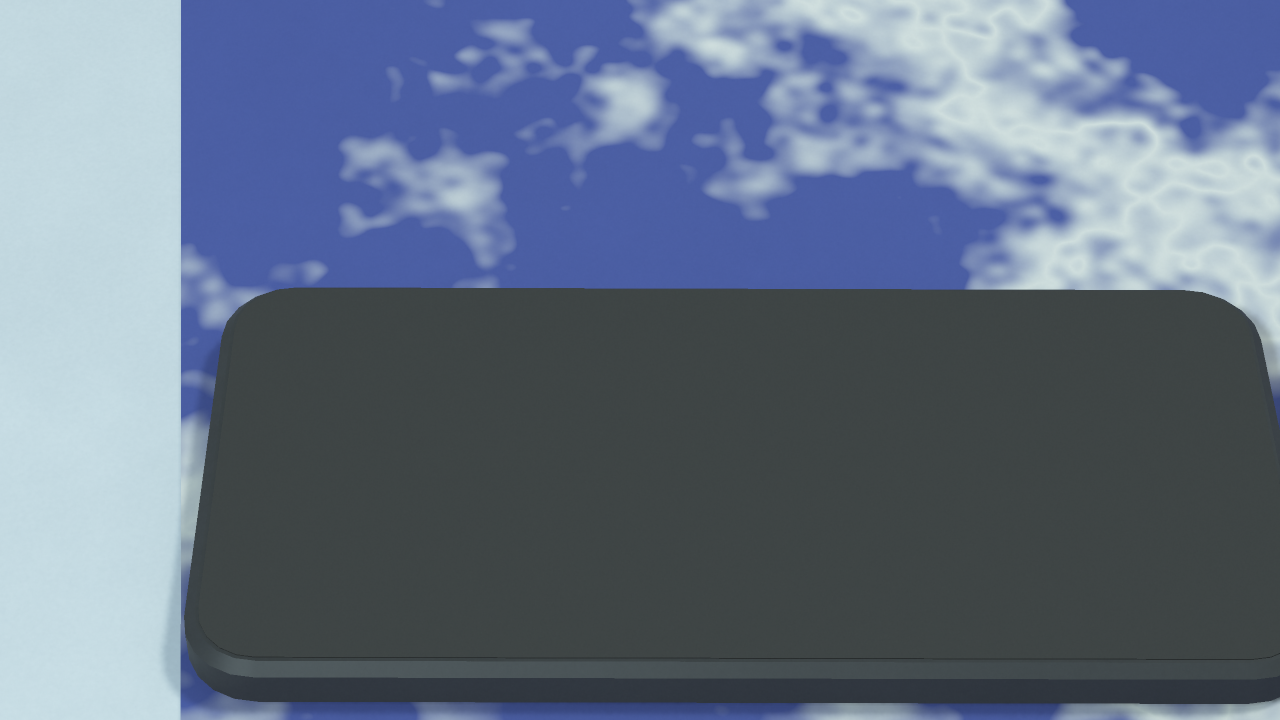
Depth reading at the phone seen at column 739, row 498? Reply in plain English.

402 millimeters from the camera.

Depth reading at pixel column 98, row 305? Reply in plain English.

439 millimeters from the camera.

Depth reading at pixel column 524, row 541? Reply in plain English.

397 millimeters from the camera.

